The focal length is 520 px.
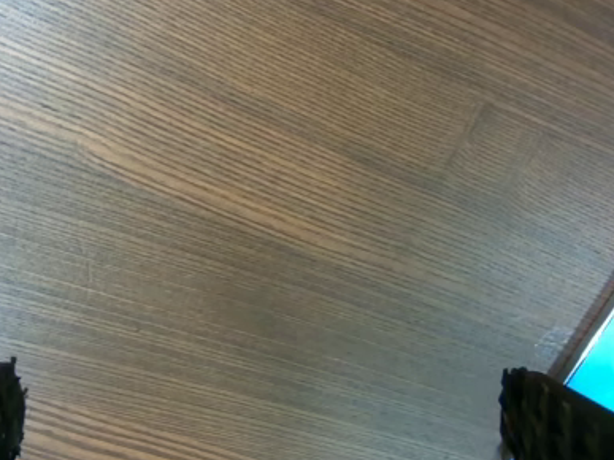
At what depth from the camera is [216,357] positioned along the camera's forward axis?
0.26 meters

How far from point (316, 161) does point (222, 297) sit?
0.264ft

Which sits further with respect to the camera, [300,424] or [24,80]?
[300,424]

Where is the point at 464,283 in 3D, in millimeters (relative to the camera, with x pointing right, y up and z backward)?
(82, -28, -276)

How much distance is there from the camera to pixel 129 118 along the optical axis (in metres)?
0.22

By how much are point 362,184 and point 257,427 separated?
0.14 metres

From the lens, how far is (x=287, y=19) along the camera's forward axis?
0.724ft

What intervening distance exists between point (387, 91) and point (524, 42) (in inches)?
2.73

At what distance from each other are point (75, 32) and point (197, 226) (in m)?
0.10

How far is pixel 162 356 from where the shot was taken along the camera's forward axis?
255 millimetres

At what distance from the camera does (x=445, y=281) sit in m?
0.27

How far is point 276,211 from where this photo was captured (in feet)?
0.80

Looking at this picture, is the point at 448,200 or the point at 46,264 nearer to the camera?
the point at 46,264

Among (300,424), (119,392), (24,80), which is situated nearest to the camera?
(24,80)

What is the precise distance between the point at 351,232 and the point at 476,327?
9.2 cm

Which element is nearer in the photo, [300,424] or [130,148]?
[130,148]

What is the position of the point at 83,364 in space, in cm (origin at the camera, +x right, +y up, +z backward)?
(-11.0, -6.6, -24.8)

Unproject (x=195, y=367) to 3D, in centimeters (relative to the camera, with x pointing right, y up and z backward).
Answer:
(-5.7, -7.0, -26.0)

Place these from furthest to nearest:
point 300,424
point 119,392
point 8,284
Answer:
point 300,424 > point 119,392 > point 8,284

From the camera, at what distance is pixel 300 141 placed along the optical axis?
238mm

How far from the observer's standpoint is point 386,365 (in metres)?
0.28

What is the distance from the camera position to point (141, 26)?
0.688 ft

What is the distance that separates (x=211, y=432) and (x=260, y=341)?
0.190ft
